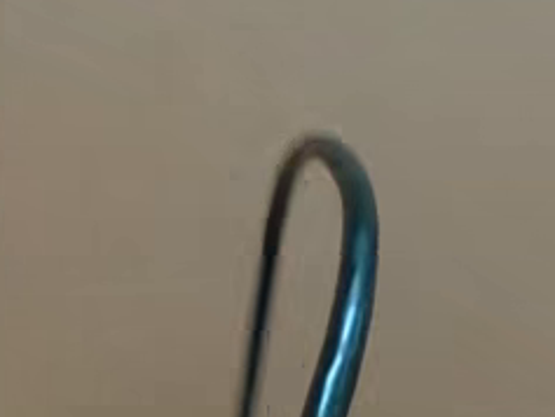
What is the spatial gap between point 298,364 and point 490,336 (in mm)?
126

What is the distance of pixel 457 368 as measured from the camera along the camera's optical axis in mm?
494

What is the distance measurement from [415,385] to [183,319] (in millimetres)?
160

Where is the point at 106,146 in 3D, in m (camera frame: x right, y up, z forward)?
(-0.100, 0.036, 0.452)

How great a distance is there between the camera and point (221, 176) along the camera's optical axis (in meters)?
0.452

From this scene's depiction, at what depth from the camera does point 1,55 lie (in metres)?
0.434

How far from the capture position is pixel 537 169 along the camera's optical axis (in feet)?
1.413

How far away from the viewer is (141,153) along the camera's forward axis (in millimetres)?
452

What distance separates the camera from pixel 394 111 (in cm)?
42.4

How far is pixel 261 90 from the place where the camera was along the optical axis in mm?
428

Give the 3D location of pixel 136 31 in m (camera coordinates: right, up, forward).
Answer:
(-0.076, 0.096, 0.421)

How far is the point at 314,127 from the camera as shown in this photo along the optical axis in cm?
43.3

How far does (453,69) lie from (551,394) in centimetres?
23.4

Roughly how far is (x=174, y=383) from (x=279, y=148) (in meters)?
0.187

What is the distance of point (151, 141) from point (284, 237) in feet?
0.320

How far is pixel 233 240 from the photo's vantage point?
469mm

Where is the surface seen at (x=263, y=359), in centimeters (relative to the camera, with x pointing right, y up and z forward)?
(-0.9, -10.0, 50.4)

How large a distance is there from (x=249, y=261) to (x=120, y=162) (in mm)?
98
